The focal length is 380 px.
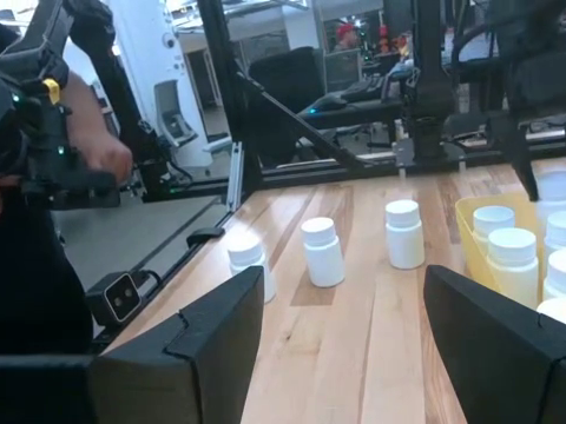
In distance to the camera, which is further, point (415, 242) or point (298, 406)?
point (415, 242)

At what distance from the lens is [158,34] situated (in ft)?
12.745

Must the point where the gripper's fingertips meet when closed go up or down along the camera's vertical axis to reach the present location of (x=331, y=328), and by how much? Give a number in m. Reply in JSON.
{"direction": "down", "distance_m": 0.091}

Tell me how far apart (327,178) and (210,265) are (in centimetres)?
33.1

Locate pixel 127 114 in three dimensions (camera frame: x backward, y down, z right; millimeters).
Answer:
(-787, -194, -307)

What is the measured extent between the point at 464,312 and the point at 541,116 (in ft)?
1.088

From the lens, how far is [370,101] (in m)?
1.258

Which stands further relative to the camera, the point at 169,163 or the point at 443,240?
the point at 169,163

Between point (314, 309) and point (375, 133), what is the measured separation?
3.074 feet

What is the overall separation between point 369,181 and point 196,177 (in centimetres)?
44.9

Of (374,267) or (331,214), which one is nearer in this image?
(374,267)

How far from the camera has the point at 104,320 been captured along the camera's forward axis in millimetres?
427

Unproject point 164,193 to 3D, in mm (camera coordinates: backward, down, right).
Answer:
(-906, -42, -271)

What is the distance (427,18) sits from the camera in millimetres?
582

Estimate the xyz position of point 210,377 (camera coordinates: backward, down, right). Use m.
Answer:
(-0.065, 0.028, -0.012)

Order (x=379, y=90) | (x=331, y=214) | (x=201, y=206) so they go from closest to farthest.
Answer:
(x=331, y=214) → (x=201, y=206) → (x=379, y=90)

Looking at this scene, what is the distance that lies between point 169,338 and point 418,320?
12.60 inches

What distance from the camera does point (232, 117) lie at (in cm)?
77.1

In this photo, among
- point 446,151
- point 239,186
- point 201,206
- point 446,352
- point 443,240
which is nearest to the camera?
point 446,352

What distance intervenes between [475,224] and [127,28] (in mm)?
4065

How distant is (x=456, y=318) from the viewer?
84mm

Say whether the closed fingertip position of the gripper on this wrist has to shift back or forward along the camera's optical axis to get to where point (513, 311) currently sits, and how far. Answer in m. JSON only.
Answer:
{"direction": "back", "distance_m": 0.035}

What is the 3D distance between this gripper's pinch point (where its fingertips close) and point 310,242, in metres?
0.302

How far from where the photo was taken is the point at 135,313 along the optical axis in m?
0.454

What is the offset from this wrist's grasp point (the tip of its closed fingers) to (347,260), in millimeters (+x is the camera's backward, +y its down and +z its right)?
(-360, 41, 62)

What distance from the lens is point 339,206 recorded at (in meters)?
0.640

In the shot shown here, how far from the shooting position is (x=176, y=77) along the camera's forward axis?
403.4cm
